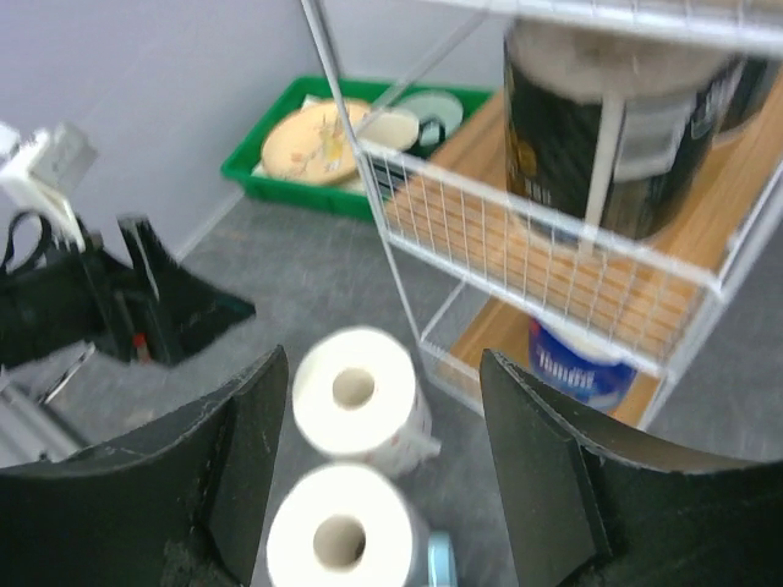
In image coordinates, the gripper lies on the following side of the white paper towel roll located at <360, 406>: right.
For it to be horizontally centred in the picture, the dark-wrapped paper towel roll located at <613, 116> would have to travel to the left.
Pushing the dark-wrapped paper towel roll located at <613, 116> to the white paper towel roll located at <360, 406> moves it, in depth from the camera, farther
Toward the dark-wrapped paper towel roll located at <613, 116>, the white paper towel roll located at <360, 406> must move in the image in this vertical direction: up.
